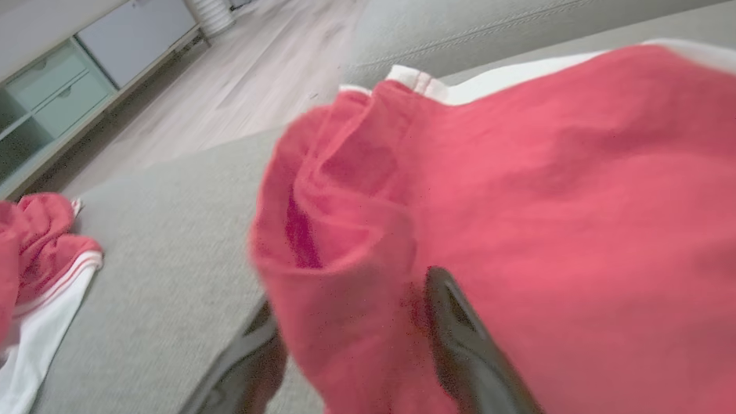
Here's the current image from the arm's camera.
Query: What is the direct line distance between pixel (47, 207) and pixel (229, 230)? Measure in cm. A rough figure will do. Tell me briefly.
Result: Roughly 26 centimeters.
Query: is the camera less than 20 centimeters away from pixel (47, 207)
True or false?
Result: False.
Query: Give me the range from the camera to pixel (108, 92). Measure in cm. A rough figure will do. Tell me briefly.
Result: Looks like 212 centimeters.
